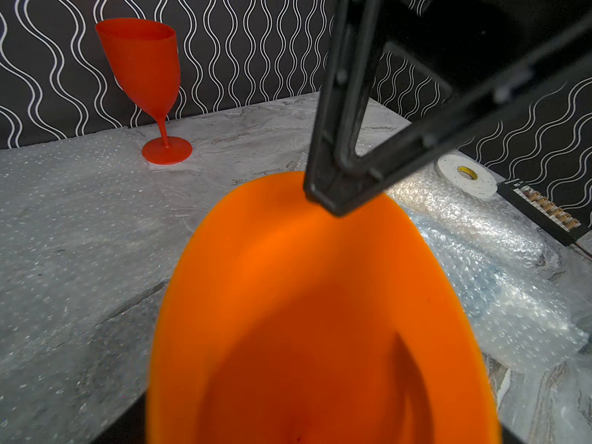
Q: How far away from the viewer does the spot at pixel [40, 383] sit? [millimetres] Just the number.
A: 218
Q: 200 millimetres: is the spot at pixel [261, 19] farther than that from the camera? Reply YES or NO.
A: YES.
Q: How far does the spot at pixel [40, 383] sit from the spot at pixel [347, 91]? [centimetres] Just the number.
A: 30.8
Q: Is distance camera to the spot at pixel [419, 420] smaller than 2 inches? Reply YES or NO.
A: NO.
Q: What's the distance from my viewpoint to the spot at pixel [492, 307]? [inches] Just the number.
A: 9.2
